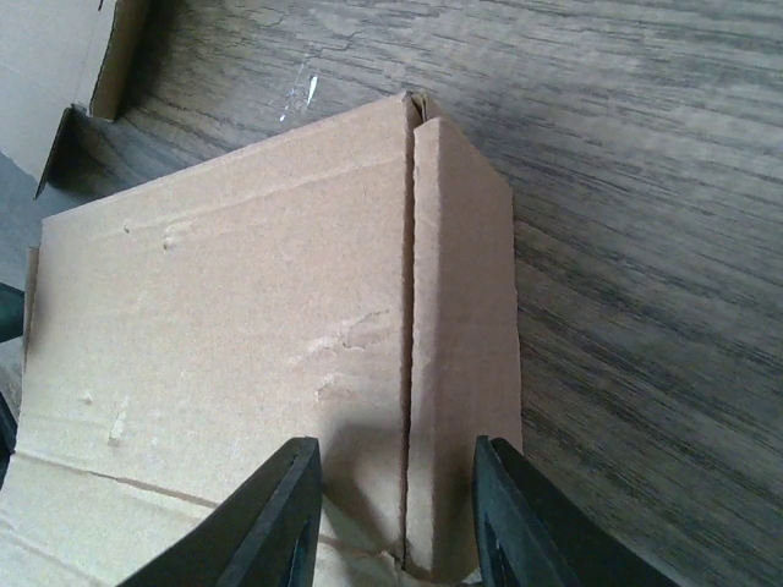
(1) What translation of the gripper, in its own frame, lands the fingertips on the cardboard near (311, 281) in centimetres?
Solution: left: 1.9 cm, up: 3.0 cm, forward: 2.3 cm
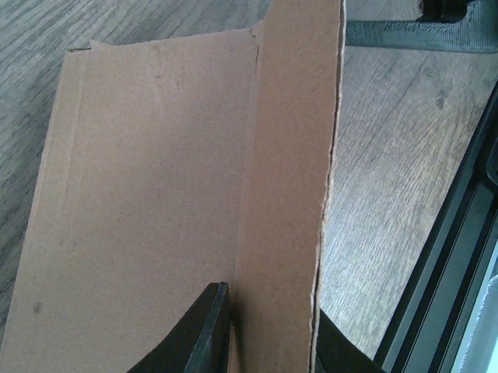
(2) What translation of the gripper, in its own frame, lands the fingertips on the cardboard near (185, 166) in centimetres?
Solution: left: 2.5 cm, up: 3.3 cm, forward: 3.1 cm
